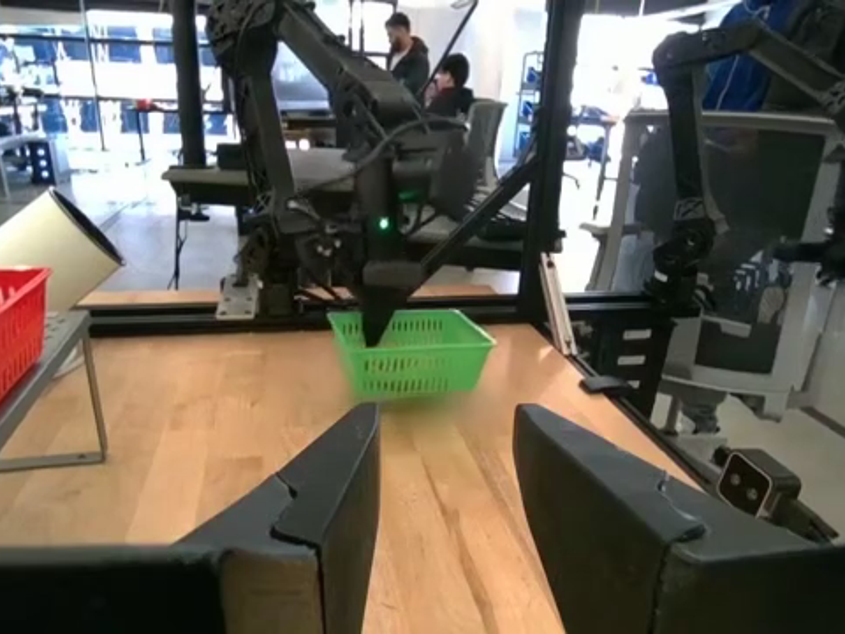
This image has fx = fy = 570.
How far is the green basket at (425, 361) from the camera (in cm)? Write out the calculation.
Physical size: about 15.1 cm
Opposite edges: (341, 356), (487, 352)
Apparent size = sqrt((487 - 341)^2 + (356 - 352)^2) = 146 px
Depth = focal length * physical size / apparent size = 570 * 15.1 / 146 = 59.0 cm
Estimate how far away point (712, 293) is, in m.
0.918
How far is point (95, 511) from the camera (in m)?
0.437
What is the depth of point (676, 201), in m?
0.830
